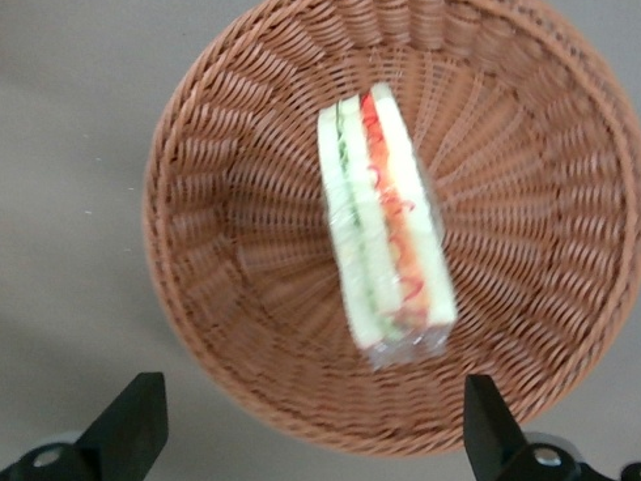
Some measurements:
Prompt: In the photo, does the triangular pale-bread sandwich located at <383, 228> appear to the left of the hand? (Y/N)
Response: N.

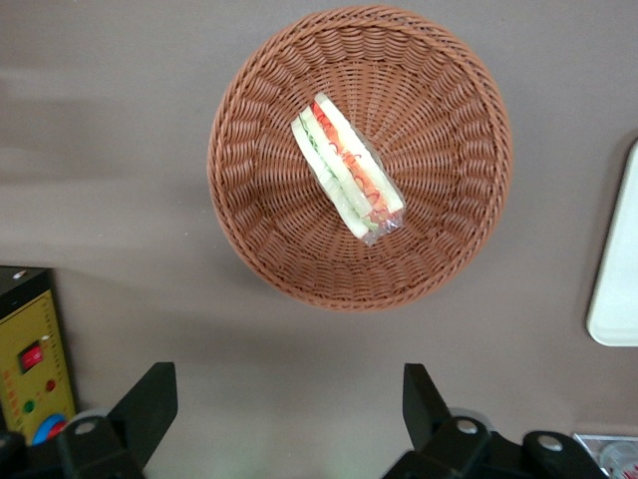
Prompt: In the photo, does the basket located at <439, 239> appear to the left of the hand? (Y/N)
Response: N.

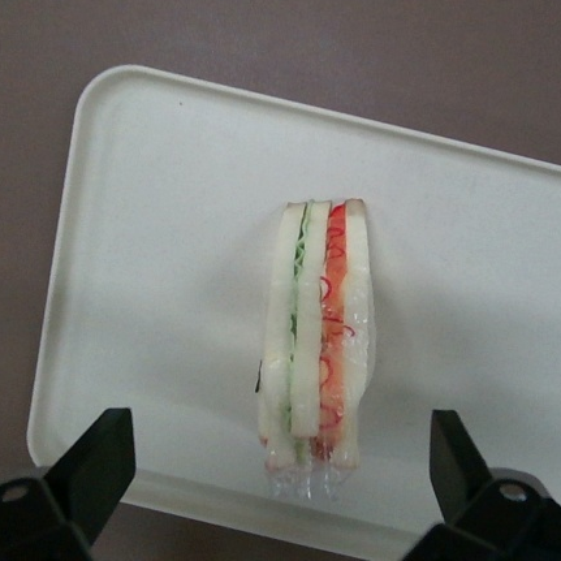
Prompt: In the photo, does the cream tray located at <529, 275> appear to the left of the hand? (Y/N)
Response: N.

